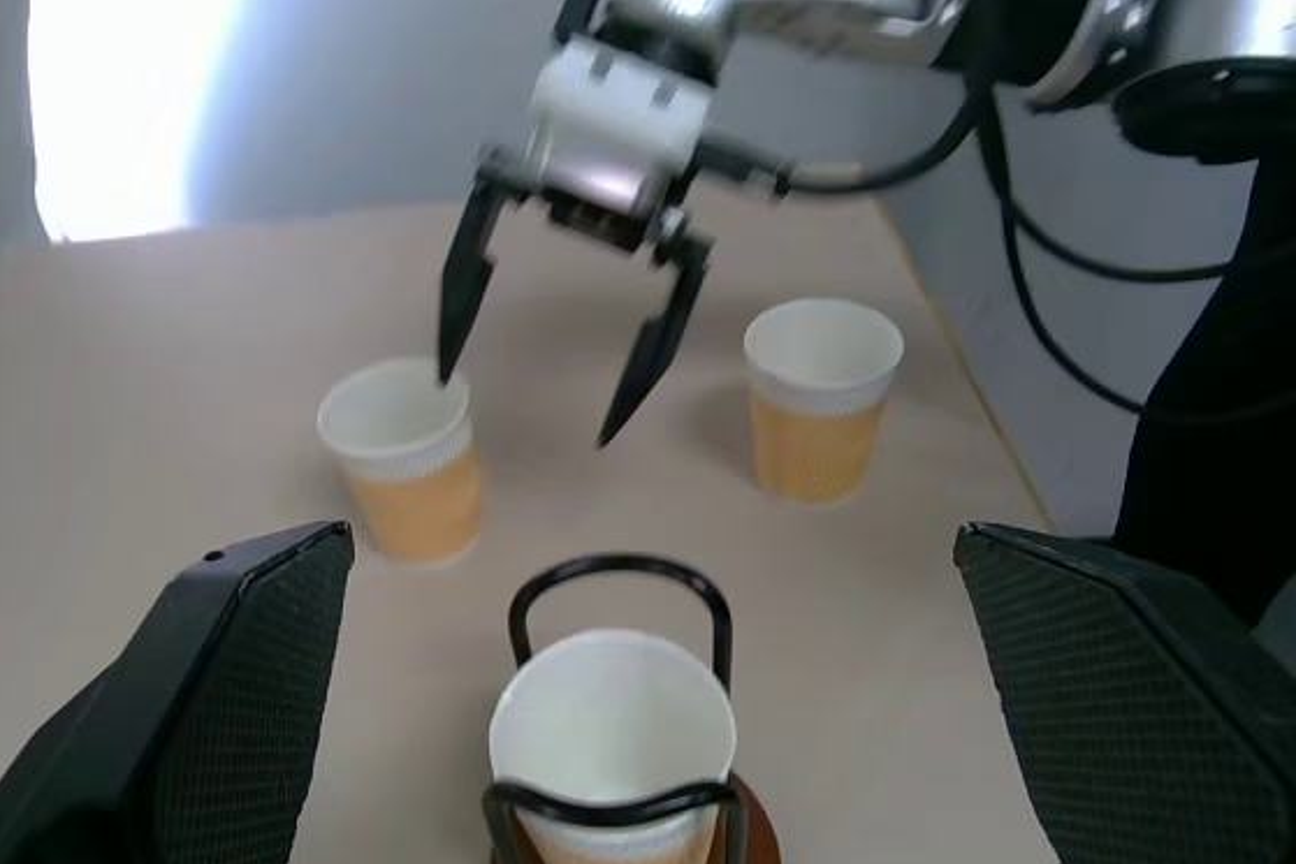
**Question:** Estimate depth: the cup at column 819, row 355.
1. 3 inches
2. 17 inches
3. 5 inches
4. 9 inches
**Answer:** 2

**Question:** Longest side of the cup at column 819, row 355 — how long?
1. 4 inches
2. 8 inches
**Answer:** 1

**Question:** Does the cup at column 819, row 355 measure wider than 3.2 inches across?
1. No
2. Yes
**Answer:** 1

